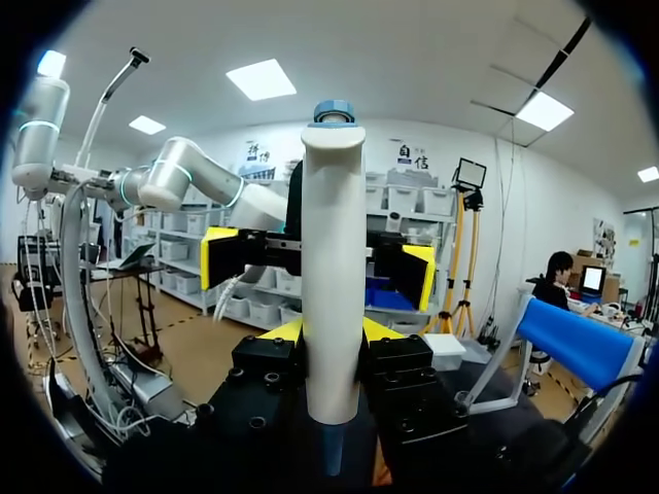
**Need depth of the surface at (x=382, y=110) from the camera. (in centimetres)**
218.5

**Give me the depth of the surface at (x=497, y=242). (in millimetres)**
2052

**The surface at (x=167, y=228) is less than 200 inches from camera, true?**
yes

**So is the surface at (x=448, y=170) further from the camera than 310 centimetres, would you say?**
no

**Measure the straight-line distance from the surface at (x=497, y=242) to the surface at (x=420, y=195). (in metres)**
1.250

